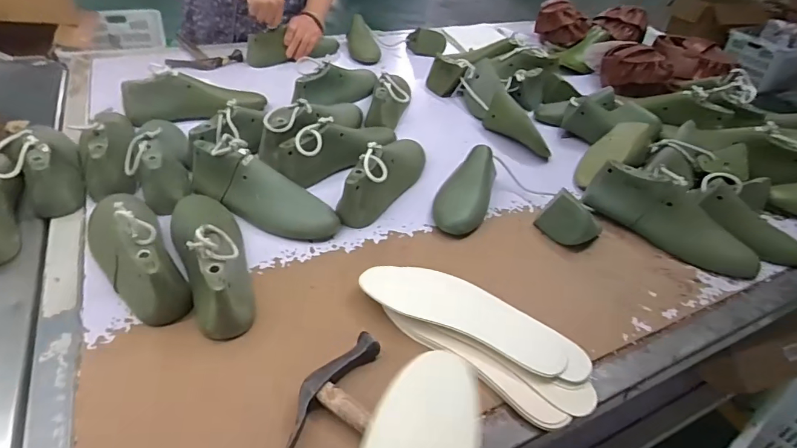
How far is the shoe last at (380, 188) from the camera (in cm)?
72.6
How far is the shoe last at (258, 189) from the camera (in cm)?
67.1
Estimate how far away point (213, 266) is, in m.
0.530
